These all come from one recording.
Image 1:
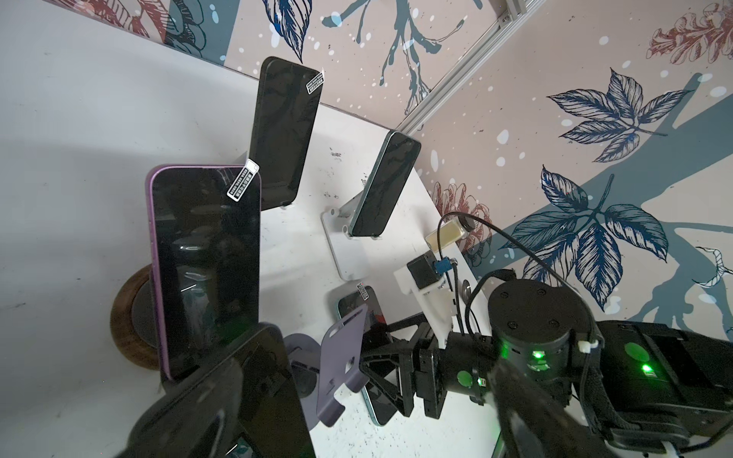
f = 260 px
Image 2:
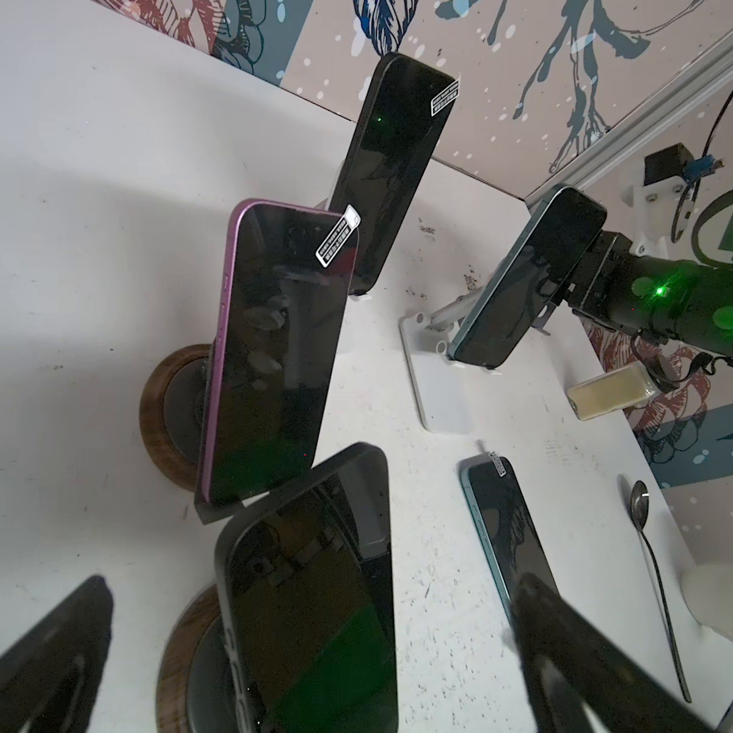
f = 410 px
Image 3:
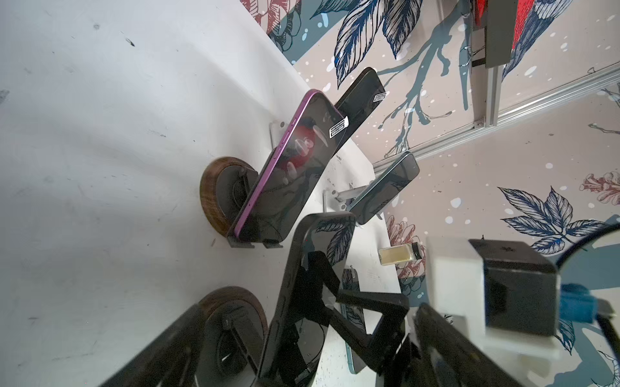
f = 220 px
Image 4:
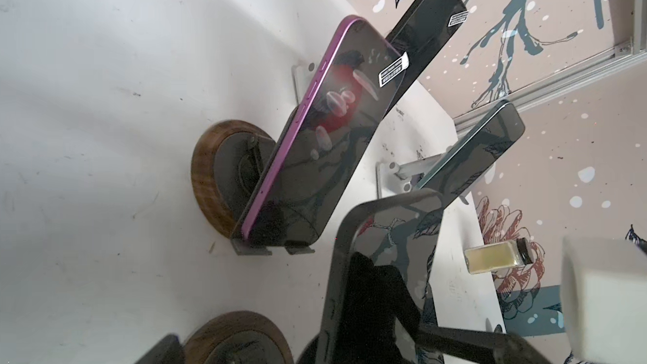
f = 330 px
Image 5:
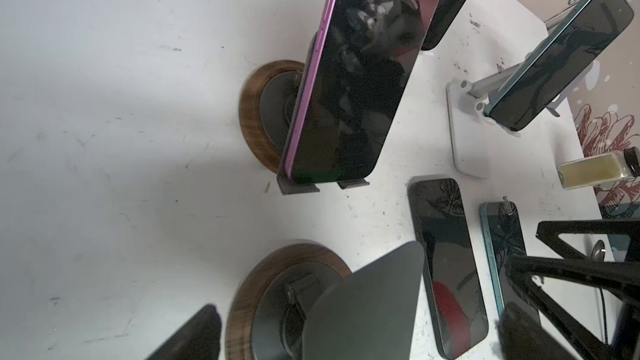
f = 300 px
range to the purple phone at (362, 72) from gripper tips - 120 millimetres
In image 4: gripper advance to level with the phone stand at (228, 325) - 76 millimetres
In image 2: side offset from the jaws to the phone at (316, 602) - right by 2 millimetres
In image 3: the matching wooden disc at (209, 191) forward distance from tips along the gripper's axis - 132 millimetres
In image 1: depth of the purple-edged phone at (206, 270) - 181 millimetres
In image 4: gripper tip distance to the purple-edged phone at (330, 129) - 130 millimetres
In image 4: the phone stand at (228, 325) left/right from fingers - left by 69 millimetres
